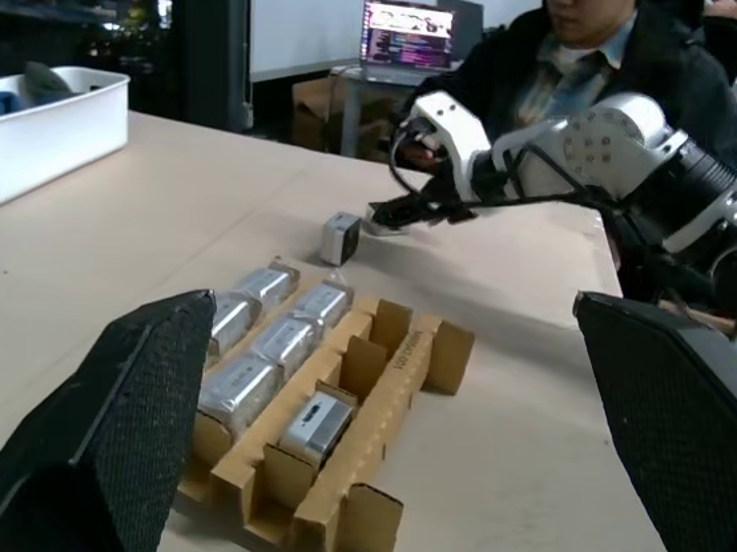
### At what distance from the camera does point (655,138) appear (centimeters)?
33.8 cm

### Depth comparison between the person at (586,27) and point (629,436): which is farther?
the person at (586,27)

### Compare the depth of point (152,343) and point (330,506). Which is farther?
point (330,506)

